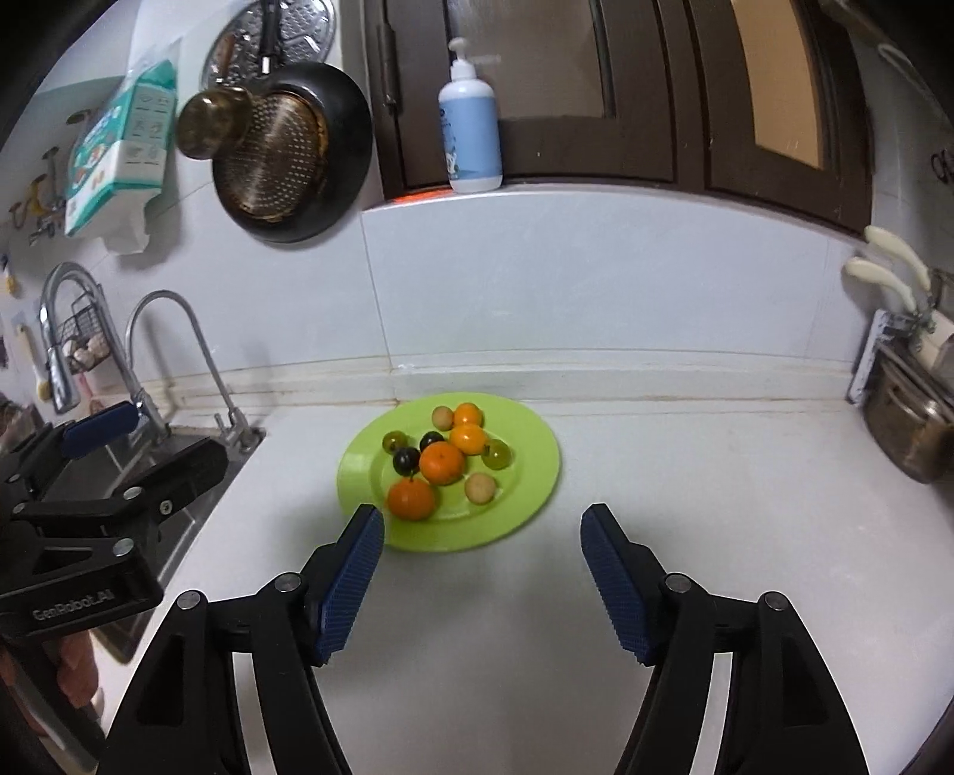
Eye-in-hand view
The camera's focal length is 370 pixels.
[request] Approaching the chrome faucet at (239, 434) to sweep it apart from the orange at (442, 461): come at it from the left or right, in camera terms?
a) right
b) left
[reply] a) right
[request] After an up-down flip of the picture, where would the orange at (442, 461) sit relative to the chrome faucet: left or right?
a) left
b) right
[reply] b) right
[request] Should I tell someone to clear more table space for the orange at (442, 461) than for the green plate at (458, 526)?
a) no
b) yes
[reply] a) no
[request] If I'm setting the green plate at (458, 526) down, will it need more room than the orange at (442, 461)?
a) no
b) yes
[reply] b) yes
